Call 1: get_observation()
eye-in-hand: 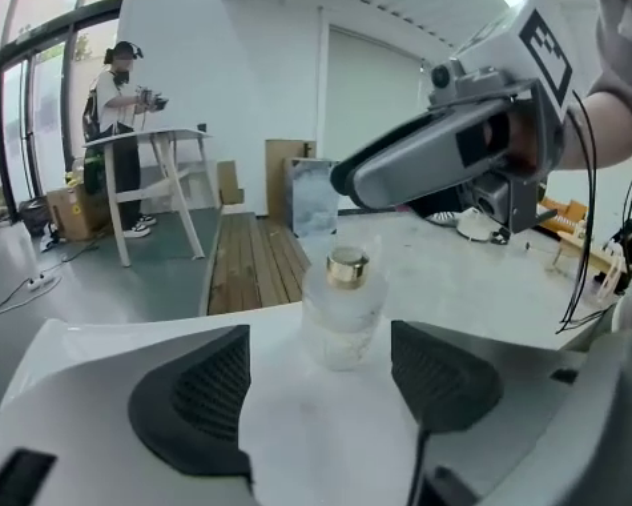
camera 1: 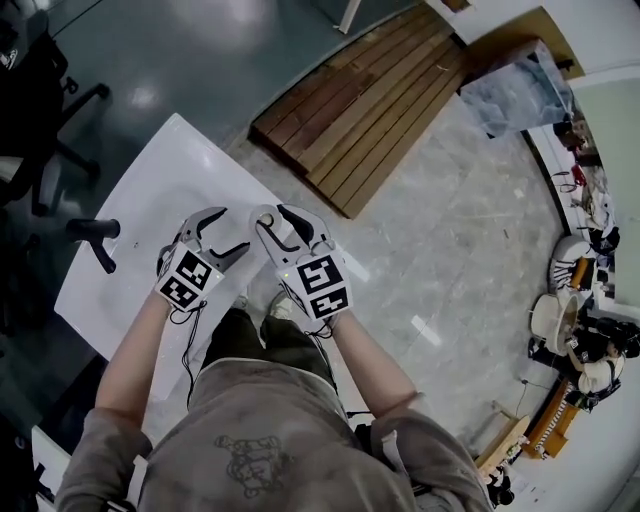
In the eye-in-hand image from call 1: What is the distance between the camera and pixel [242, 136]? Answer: 1.89 meters
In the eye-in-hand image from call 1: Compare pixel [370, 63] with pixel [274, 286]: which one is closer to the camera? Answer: pixel [274, 286]
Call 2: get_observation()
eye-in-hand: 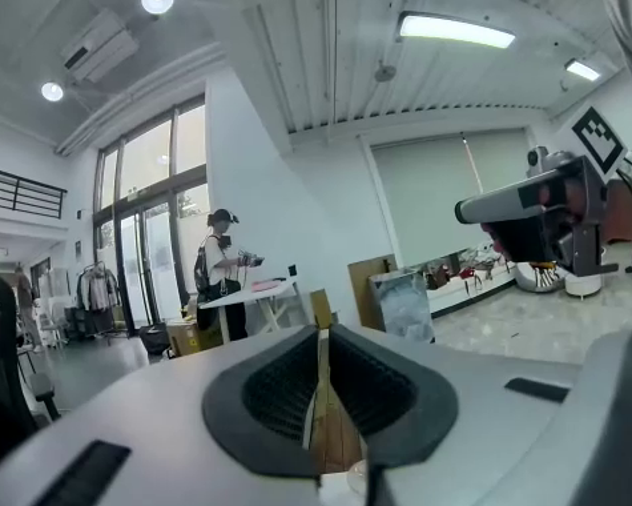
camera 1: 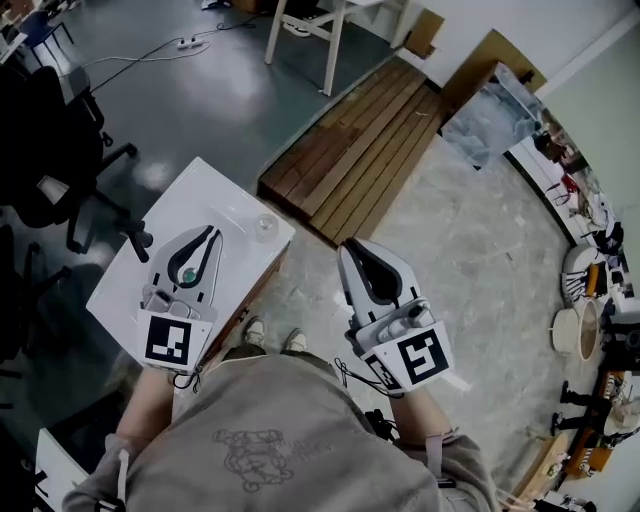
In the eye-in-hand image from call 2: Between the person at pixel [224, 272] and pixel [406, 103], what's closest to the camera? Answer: the person at pixel [224, 272]
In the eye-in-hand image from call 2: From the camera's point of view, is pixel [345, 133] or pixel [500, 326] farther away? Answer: pixel [345, 133]
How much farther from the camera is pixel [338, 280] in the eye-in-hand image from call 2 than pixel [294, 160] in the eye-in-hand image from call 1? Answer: 0.73 meters
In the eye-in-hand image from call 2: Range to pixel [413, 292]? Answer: 1.90 meters
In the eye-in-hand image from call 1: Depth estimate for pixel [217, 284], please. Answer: 1.09 meters
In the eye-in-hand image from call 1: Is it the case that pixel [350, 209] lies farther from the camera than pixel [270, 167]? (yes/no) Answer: yes
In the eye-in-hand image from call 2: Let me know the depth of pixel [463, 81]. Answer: 1.69 meters
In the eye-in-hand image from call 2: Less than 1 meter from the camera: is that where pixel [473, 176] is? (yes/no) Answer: no
